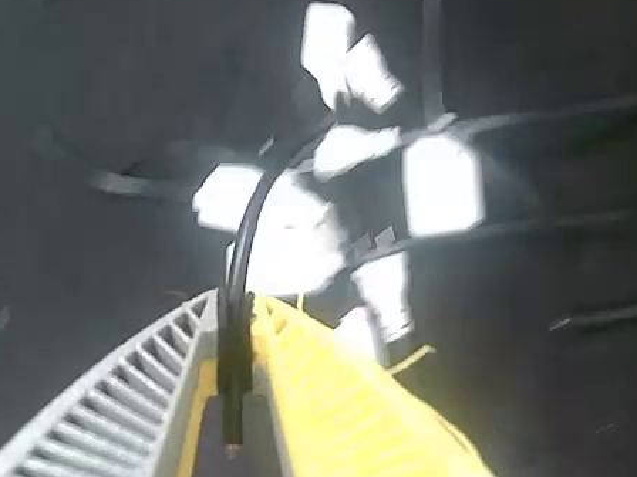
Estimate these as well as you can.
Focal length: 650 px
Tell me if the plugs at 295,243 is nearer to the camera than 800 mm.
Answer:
yes
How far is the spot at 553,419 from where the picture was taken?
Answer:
314 mm
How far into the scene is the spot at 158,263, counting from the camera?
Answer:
397 mm
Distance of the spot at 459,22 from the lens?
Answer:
360 mm
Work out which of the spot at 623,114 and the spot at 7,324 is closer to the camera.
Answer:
the spot at 623,114
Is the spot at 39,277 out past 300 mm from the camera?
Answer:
yes
